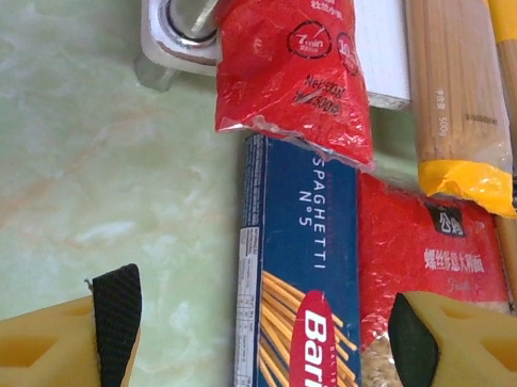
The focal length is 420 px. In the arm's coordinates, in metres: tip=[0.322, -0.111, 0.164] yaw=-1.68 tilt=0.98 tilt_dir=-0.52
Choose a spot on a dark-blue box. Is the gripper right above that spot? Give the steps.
Dark-blue box: pixel (297, 356)
Going straight down, the gripper lands at: (122, 296)
Error right in the picture ≈ 0.087 m
Error up in the picture ≈ -0.028 m
Picture right, in the arm's axes = (cos(yaw), sin(yaw)) = (cos(-1.68), sin(-1.68)) = (-0.109, -0.994)
Picture up, in the arm's axes = (-sin(yaw), cos(yaw)) = (0.994, -0.109)
Move = error right × picture right + error up × picture up = 0.087 × (-0.109, -0.994) + (-0.028) × (0.994, -0.109) = (-0.037, -0.083) m
Target = tip + move = (0.322, -0.111) + (-0.037, -0.083) = (0.285, -0.194) m
Length of the move = √((-0.037)² + (-0.083)²) = 0.091 m
Lined up (within 0.02 m)? 0.091 ≥ 0.02, so no
